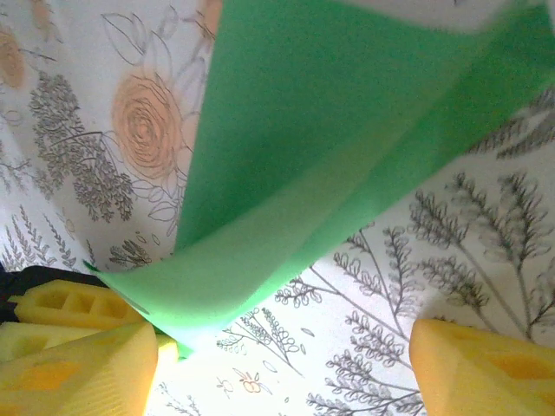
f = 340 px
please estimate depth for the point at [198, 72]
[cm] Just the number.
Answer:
11.1
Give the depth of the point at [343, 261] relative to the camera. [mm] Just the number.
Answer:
101
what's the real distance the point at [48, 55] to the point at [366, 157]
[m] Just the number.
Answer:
0.155
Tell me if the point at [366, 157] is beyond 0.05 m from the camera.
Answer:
yes
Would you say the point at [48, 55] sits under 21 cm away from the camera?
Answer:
yes
